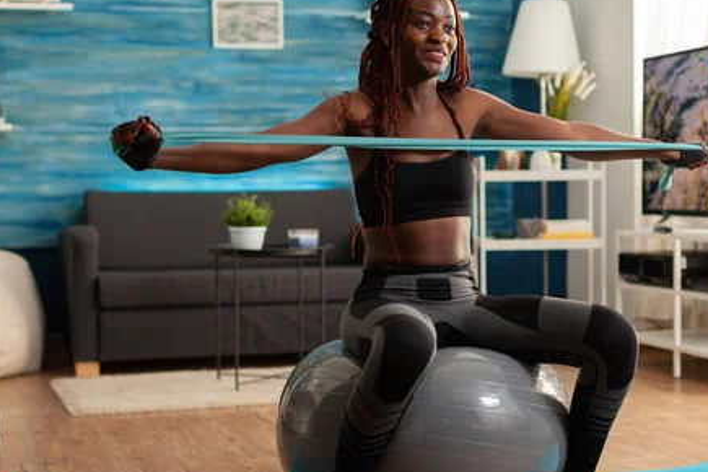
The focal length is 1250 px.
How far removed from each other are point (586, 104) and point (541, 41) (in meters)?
0.49

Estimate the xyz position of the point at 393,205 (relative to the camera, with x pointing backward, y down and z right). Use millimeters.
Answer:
(-2590, -62, 81)

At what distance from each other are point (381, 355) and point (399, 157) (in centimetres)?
47

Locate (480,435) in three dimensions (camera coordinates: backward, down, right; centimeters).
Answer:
(-245, 39, 25)

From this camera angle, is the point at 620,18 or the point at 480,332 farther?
the point at 620,18

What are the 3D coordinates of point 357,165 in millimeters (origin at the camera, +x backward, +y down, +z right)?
(-2639, -149, 7)

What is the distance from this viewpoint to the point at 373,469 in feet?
8.03

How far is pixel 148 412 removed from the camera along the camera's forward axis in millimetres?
4340

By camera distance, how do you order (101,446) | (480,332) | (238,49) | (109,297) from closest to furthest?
(480,332)
(101,446)
(109,297)
(238,49)

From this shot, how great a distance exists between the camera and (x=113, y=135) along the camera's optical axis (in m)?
2.15

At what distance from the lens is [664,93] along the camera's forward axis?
5159 millimetres

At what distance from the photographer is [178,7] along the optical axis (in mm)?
6100

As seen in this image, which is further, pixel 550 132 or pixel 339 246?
pixel 339 246

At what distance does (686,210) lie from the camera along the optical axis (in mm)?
5096

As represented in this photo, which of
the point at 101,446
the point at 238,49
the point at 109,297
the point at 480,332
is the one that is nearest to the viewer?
the point at 480,332

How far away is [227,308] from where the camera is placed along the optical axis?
5447 mm

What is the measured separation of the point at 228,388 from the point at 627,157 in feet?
8.09

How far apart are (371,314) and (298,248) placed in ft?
7.69

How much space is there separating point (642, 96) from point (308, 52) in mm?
1677

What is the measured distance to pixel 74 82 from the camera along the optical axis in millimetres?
5983

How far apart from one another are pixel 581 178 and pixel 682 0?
2.97 feet

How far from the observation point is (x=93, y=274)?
528 cm

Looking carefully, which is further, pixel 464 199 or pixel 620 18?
pixel 620 18
